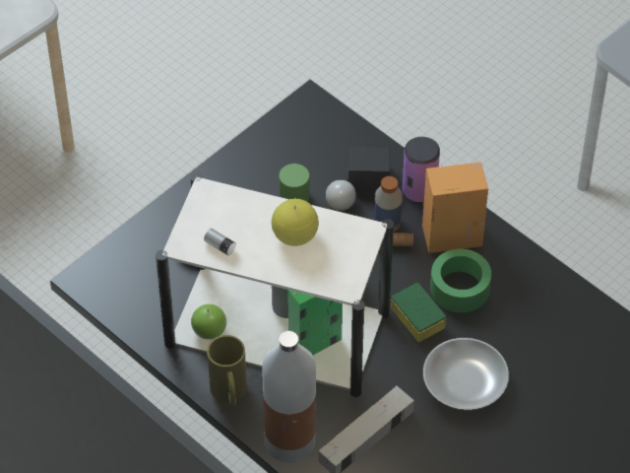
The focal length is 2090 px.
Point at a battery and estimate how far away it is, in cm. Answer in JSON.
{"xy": [220, 241], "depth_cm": 350.0}
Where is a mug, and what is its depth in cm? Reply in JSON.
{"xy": [226, 369], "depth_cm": 356.6}
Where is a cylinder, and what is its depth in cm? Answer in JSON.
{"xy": [294, 182], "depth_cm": 386.6}
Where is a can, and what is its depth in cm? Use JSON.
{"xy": [417, 165], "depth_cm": 382.9}
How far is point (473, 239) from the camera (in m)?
3.837
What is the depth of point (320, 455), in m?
3.554
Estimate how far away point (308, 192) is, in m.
3.903
